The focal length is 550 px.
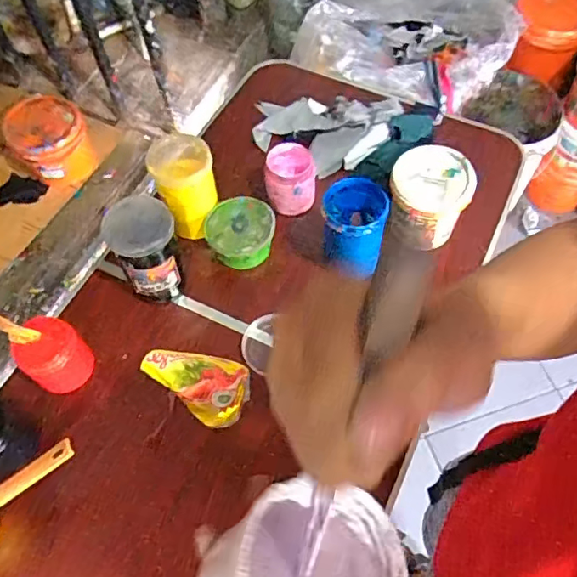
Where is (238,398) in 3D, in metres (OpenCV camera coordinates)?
(-0.068, 0.152, 0.751)

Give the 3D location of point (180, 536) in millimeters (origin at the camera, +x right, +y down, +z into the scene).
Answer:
(-147, 341, 753)

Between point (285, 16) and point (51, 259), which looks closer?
point (51, 259)

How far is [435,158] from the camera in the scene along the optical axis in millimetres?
857

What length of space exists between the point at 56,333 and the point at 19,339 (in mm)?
46

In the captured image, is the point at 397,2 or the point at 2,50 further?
the point at 2,50

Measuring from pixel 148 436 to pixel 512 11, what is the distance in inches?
57.05

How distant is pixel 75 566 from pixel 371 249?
23.03 inches

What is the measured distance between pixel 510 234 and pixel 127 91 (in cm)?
135.6

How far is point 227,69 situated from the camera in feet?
6.68

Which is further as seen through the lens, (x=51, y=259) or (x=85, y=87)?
(x=85, y=87)

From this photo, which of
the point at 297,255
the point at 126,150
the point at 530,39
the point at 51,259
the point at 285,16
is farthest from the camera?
the point at 285,16

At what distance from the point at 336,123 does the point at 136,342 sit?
0.53 metres

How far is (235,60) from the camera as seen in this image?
6.726ft

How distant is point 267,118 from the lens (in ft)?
3.50

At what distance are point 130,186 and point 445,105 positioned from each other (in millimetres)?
1000

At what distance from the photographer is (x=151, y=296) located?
0.88 meters

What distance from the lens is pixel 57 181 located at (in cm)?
172.3

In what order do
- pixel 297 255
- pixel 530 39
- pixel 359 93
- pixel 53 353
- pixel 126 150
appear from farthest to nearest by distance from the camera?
pixel 126 150 > pixel 530 39 > pixel 359 93 > pixel 297 255 > pixel 53 353

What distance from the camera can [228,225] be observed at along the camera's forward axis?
0.90m

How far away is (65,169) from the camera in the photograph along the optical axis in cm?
169.7

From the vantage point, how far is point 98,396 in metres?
0.81

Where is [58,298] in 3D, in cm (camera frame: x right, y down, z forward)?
(-64.9, 2.9, 158.1)
